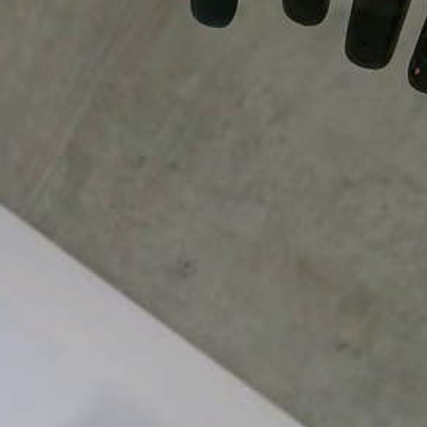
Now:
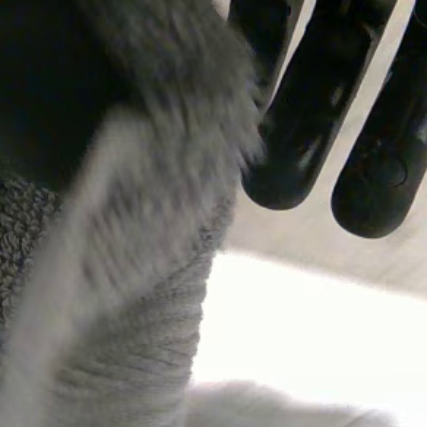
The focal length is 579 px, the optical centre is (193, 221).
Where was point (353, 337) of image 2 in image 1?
[75, 360]
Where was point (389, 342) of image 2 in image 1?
[104, 373]
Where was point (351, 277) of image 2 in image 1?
[131, 293]
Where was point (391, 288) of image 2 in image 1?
[159, 314]
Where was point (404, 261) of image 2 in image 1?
[177, 296]
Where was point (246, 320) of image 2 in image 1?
out of view
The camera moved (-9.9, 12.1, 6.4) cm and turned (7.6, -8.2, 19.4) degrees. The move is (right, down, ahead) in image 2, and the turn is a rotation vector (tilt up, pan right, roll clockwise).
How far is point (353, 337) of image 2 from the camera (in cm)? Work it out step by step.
In image 1: (75, 360)
Lens distortion: small
Corrected for the turn = (75, 360) rotated by (-7.6, 8.2, -19.4) degrees = (222, 460)
Parallax in x = 222 - 353 = -131 px
Pixels from centre = 222 - 193 = 29 px
Depth = (focal length * move right - pixels from centre * move ahead) / parallax = (579 * (-9.9) - 29 * 6.4) / (-131) = (-5732.1 - 185.6) / (-131) = -5917.7 / (-131) = 45.2 cm
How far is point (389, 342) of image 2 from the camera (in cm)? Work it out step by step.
In image 1: (104, 373)
Lens distortion: small
Corrected for the turn = (104, 373) rotated by (-7.6, 8.2, -19.4) degrees = (255, 464)
Parallax in x = 255 - 389 = -134 px
Pixels from centre = 255 - 193 = 62 px
Depth = (focal length * move right - pixels from centre * move ahead) / parallax = (579 * (-9.9) - 62 * 6.4) / (-134) = (-5732.1 - 396.8) / (-134) = -6128.9 / (-134) = 45.7 cm
